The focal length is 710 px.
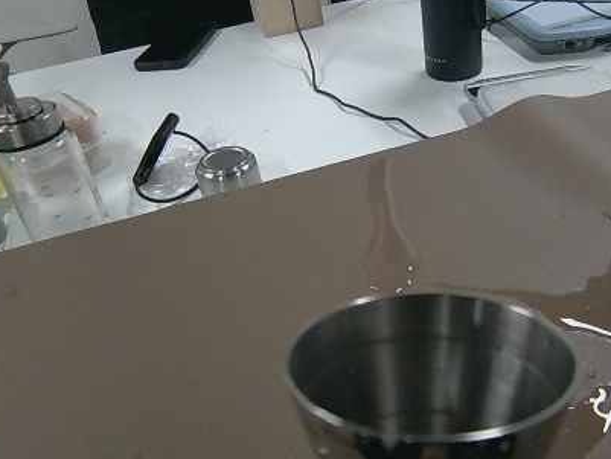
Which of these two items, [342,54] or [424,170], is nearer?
[424,170]

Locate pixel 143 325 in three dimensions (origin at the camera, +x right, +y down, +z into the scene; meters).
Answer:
(-0.083, 0.050, 0.377)

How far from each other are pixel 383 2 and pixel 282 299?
2.571 feet

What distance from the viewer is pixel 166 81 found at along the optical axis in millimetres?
887

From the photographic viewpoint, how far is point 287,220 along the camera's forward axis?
43.7cm

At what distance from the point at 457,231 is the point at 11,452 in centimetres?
25.1

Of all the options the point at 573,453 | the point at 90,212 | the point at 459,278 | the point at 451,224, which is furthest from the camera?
the point at 90,212

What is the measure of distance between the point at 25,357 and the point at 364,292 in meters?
0.173

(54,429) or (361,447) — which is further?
(54,429)

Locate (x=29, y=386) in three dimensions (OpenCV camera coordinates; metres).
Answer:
(-0.131, 0.075, 0.352)

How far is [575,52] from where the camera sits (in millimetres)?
836

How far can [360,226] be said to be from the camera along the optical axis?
42.3cm

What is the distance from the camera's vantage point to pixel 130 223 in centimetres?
45.4

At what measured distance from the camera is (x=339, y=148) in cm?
70.8

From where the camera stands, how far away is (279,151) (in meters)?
0.715

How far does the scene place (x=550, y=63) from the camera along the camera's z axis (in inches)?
32.24

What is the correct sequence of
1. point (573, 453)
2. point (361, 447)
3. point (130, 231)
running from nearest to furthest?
1. point (361, 447)
2. point (573, 453)
3. point (130, 231)

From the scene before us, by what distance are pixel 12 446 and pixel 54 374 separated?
0.042 meters

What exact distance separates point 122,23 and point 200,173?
0.697m

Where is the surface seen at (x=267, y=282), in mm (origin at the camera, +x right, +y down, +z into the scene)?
(-20, 29, 392)

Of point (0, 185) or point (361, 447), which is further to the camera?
point (0, 185)

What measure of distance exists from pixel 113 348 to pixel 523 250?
0.222 m

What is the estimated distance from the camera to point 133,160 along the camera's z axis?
2.394ft
